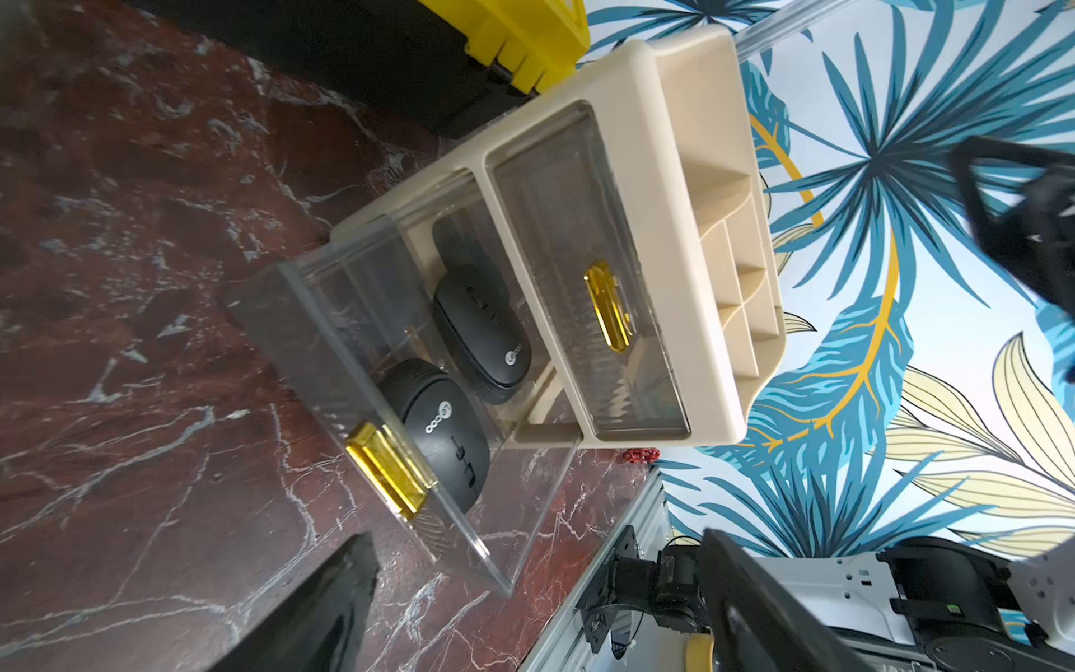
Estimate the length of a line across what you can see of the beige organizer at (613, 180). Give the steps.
Physical span ≈ 20.2 cm
Opposite edges: (515, 111), (722, 444)
Apparent span = √((722 − 515)² + (444 − 111)²) = 392 px
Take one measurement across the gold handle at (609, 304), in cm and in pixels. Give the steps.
Physical span ≈ 4.9 cm
Opposite edges: (594, 262), (625, 349)
Apparent span = √((625 − 594)² + (349 − 262)²) = 92 px
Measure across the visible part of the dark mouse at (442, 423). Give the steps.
Physical span ≈ 8.8 cm
Opposite edges: (401, 361), (483, 485)
Apparent span = √((483 − 401)² + (485 − 361)²) = 149 px
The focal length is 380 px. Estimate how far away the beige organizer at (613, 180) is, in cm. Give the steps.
Distance from the camera = focal length × physical span ÷ apparent span = 380 × 20.2 ÷ 392 = 19.6 cm
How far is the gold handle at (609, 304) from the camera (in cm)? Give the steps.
Distance from the camera = focal length × physical span ÷ apparent span = 380 × 4.9 ÷ 92 = 20.2 cm
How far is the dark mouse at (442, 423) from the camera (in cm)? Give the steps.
Distance from the camera = focal length × physical span ÷ apparent span = 380 × 8.8 ÷ 149 = 22.4 cm
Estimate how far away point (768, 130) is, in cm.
68.8
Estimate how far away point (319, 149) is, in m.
0.302
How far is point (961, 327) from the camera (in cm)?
57.5
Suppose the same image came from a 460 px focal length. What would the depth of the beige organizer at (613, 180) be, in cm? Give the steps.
Distance from the camera = focal length × physical span ÷ apparent span = 460 × 20.2 ÷ 392 = 23.7 cm
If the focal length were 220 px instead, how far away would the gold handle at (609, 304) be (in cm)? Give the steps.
Distance from the camera = focal length × physical span ÷ apparent span = 220 × 4.9 ÷ 92 = 11.7 cm
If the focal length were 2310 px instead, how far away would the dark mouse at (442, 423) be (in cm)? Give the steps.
Distance from the camera = focal length × physical span ÷ apparent span = 2310 × 8.8 ÷ 149 = 136.4 cm
